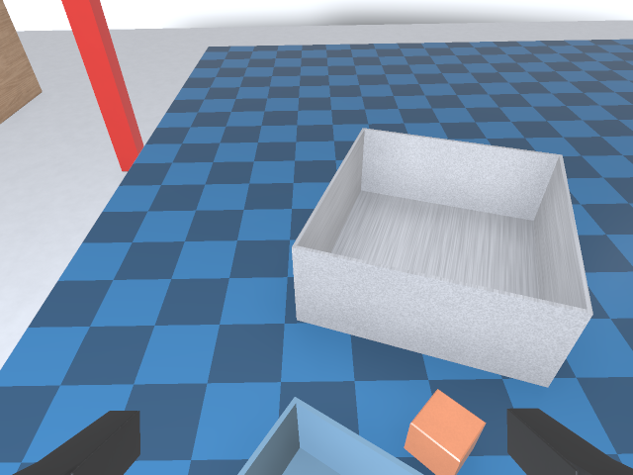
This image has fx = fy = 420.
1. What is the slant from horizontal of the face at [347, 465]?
90°.
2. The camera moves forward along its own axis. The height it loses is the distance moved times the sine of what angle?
40°.
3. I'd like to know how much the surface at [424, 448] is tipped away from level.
90°.
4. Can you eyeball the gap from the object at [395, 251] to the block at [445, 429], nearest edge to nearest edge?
1.4 inches.
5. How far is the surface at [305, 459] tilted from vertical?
89°.
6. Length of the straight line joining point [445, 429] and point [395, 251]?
5.8 inches.
